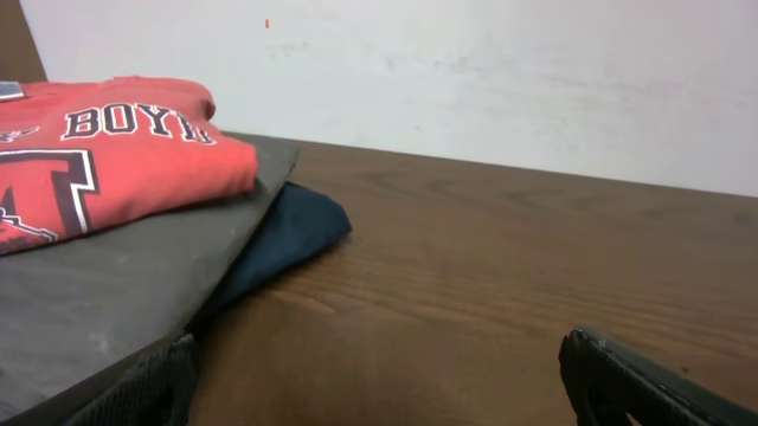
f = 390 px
1. Measure the gap from the fingertips to the cloth at (116,155). (in cm)
20.8
